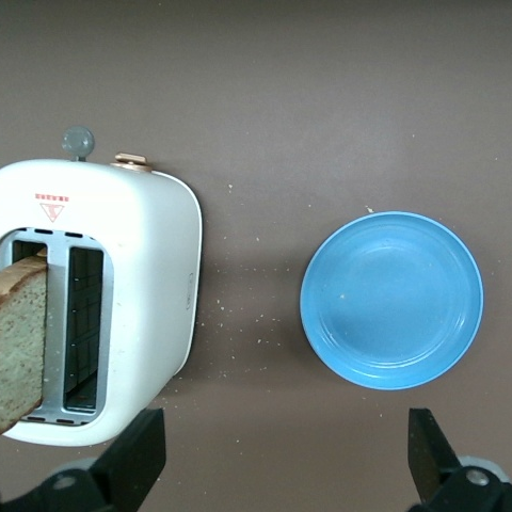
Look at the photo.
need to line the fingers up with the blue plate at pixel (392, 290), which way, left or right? right
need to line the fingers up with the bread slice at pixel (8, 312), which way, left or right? left
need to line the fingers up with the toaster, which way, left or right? left
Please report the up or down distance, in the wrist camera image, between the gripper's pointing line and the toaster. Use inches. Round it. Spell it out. up three inches
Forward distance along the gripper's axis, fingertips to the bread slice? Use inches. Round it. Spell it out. four inches
